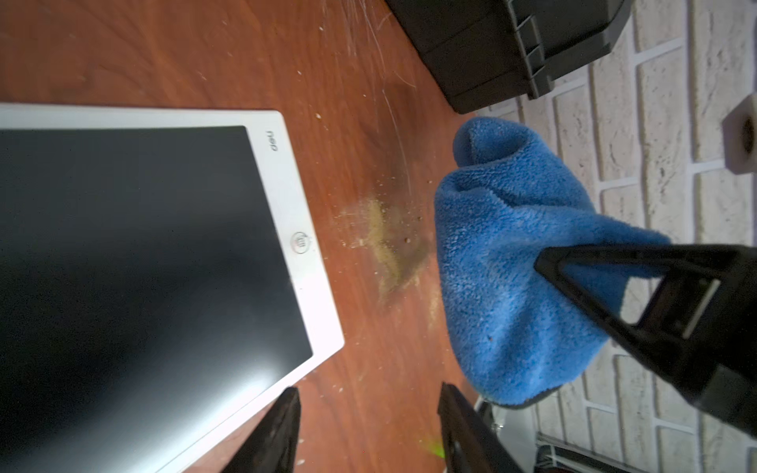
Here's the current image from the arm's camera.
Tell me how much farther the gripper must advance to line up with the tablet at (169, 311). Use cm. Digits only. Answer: 3.5
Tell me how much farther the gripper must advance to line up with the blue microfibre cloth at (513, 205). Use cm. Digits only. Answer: 10.0
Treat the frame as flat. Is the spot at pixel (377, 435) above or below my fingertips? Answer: below
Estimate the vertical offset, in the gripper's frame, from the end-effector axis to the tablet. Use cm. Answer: 0.6 up
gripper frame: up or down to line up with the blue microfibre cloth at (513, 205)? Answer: up
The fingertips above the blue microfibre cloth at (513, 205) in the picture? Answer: no
